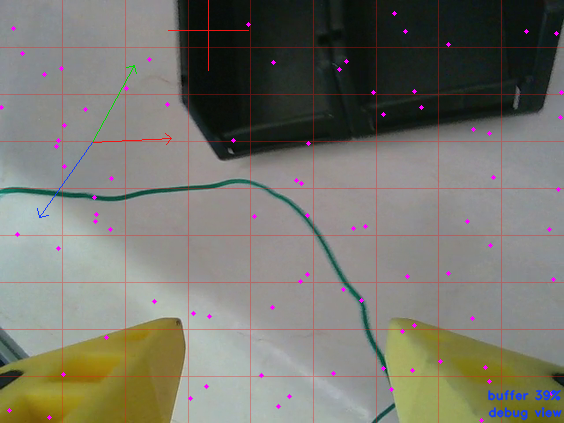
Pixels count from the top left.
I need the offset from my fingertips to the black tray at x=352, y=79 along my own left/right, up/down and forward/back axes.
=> Head 0.045 meters right, 0.048 meters up and 0.174 meters forward.
